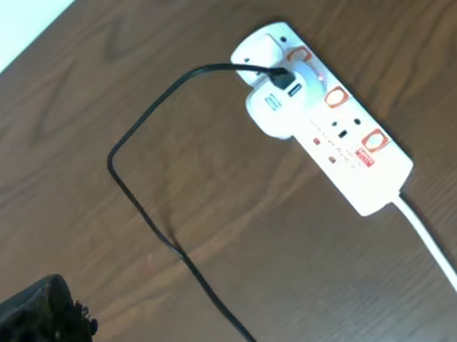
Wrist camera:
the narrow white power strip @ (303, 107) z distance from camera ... 393 millimeters.
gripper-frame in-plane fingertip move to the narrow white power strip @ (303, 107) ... Right 14 millimeters, then down 67 millimeters.
